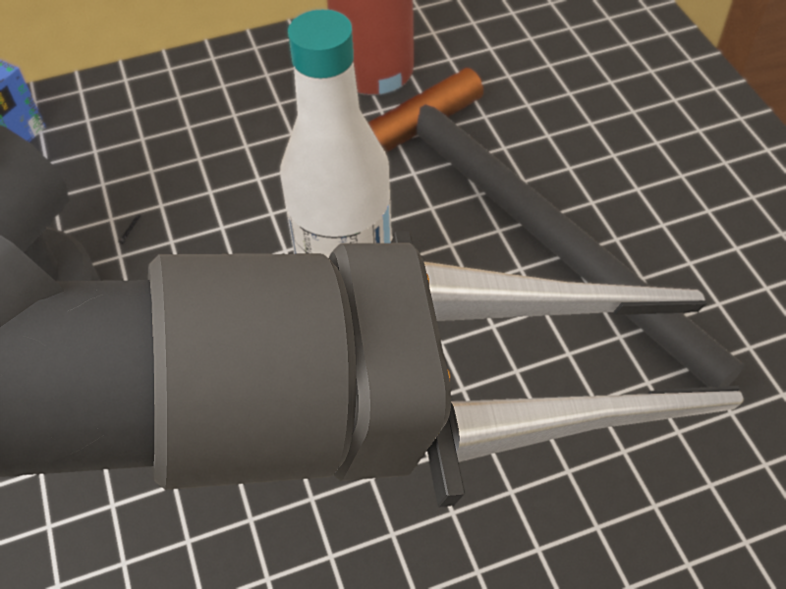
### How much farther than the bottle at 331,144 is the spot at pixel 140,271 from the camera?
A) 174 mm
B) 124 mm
A

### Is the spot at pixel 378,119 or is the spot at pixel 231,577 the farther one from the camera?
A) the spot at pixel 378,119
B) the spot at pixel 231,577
A

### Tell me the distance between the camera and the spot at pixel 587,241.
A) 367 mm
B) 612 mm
B

